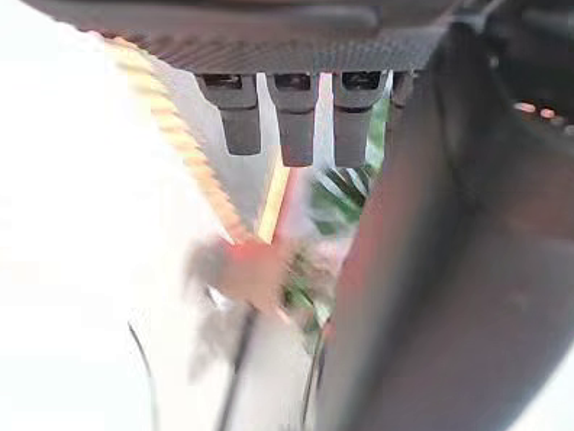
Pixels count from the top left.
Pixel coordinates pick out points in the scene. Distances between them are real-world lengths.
Prompt: I'm wondering how far the point at (386,423) is from the point at (397,148).
Response: about 5.0 cm

Prompt: Depth of the point at (397,148) from the viewer?
Response: about 6.9 cm

Prompt: Looking at this photo, is the point at (386,423) or the point at (542,108) farther from where the picture was taken?
Response: the point at (386,423)

Prompt: What's the distance to the point at (157,25) from the camera position?
Response: about 6.4 cm

Prompt: What depth would a depth sensor at the camera report for the point at (479,372)?
Response: about 6.8 cm

Prompt: What's the distance to the point at (170,22) from the camera position?
Response: about 6.2 cm

Prompt: Tell me the distance from the camera to the point at (373,44).
Response: about 6.7 cm

Prompt: how far the point at (170,22) from the point at (542,108)
Response: about 5.2 cm

